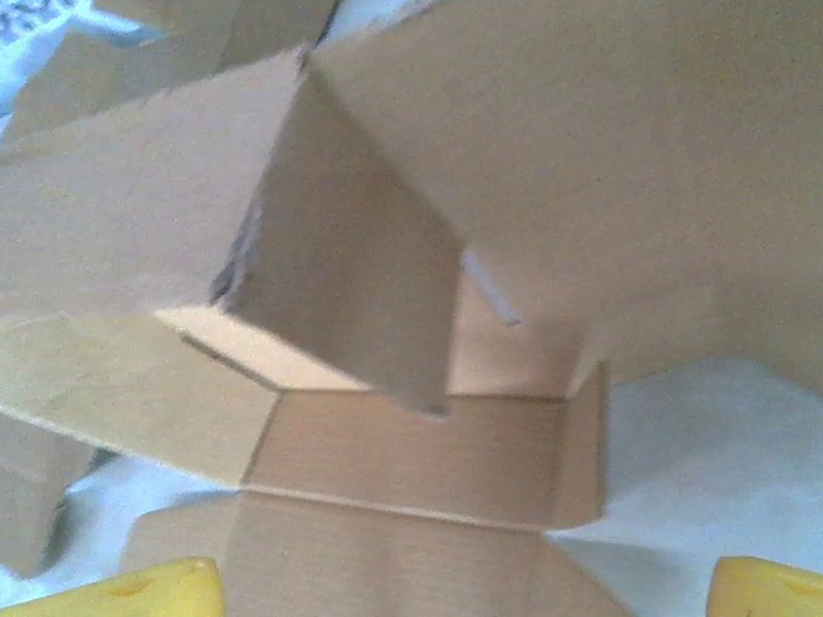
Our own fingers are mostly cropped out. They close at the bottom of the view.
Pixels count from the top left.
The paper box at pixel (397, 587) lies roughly 0.138 meters from the fingertips.
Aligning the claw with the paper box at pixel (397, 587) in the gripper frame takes 0.025 meters left and 0.098 meters down.
